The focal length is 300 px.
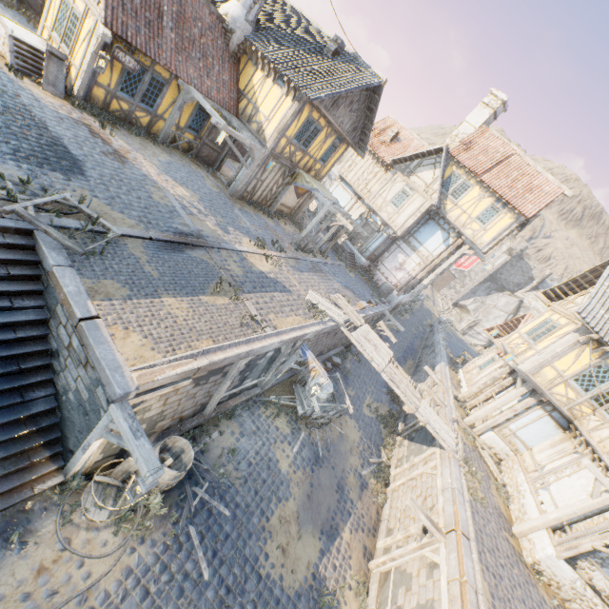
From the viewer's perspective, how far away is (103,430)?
5.60 meters

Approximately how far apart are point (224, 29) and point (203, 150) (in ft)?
17.5

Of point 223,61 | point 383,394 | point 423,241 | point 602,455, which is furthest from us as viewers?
point 423,241

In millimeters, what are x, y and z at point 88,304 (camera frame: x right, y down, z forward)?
(-4263, 9, 5996)

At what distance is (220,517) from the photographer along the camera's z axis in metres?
8.14

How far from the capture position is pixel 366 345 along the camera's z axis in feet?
44.9

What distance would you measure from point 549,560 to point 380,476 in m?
5.99

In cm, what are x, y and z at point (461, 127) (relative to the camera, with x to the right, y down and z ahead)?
(1135, -1272, 2194)

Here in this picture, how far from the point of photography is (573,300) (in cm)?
1479

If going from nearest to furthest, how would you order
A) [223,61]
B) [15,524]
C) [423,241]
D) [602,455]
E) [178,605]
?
[15,524] < [178,605] < [602,455] < [223,61] < [423,241]

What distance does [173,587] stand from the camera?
655 cm

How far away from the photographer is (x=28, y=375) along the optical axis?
241 inches

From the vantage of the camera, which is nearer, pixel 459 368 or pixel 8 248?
pixel 8 248

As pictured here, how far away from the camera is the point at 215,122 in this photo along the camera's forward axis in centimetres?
1210

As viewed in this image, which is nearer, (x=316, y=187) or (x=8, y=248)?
(x=8, y=248)

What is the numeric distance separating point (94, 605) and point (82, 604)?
215 mm

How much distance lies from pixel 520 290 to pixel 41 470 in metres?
62.5

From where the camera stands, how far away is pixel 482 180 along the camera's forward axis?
1964cm

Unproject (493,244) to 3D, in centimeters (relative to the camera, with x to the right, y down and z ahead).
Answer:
(1241, -397, 2000)

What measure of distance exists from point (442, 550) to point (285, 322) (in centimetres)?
816

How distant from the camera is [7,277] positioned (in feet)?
19.6

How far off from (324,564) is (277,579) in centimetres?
186

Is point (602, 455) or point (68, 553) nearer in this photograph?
point (68, 553)
